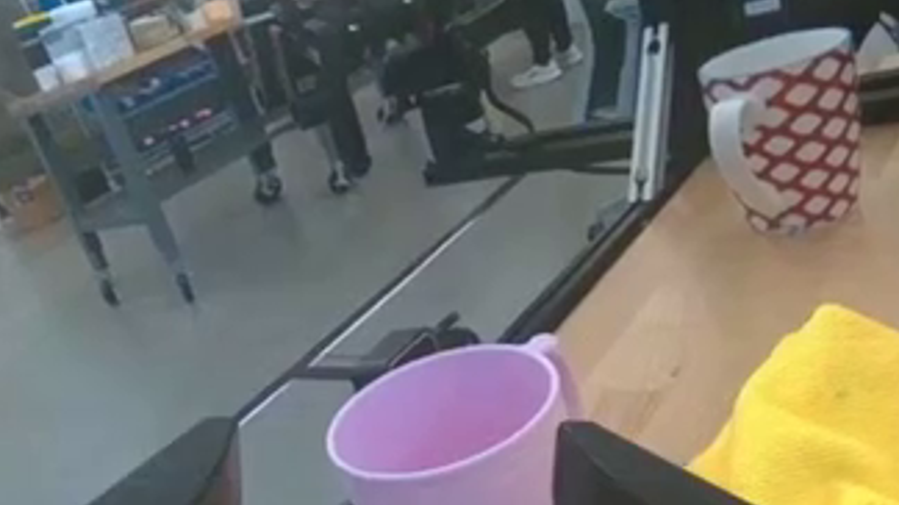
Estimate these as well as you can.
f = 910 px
- Does a 20 cm opening suffice to grasp the red-and-white patterned mug at (781,84) across its width?
- yes
- Which is nearer in depth, the red-and-white patterned mug at (781,84) or the pink mug at (442,437)?
- the pink mug
